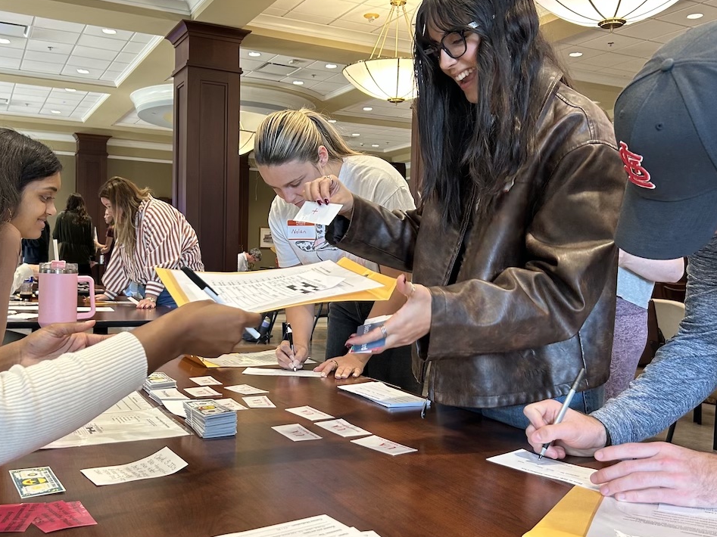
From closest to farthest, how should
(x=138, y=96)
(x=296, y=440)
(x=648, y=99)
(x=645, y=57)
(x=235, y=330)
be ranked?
(x=648, y=99) → (x=235, y=330) → (x=296, y=440) → (x=645, y=57) → (x=138, y=96)

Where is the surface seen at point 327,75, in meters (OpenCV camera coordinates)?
(-0.41, -2.52, 9.09)

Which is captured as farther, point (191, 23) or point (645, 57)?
point (645, 57)

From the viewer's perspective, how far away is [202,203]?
6839mm

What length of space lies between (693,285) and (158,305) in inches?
123

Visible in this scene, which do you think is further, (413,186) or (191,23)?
(413,186)

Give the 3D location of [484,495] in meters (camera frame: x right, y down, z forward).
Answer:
(0.18, 0.32, 1.00)

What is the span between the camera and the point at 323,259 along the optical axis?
242 cm

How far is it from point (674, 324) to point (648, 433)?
321 cm

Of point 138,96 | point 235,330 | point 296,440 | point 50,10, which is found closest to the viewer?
point 235,330

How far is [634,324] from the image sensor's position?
6.45 ft

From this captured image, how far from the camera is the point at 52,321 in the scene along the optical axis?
2.58 m

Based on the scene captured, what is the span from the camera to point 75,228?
7.43 metres

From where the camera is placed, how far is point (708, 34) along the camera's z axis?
2.85 ft

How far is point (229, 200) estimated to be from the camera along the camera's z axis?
23.0 ft

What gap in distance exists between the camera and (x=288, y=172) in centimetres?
224

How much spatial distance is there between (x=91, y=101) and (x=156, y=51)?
3.39m

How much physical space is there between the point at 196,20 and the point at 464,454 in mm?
6139

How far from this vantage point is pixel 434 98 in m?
1.59

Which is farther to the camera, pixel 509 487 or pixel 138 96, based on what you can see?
pixel 138 96

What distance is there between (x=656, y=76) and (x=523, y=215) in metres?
0.51

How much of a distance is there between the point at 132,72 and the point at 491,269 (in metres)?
8.31

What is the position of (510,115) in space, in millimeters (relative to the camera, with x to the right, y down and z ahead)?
(284, -288, 1328)
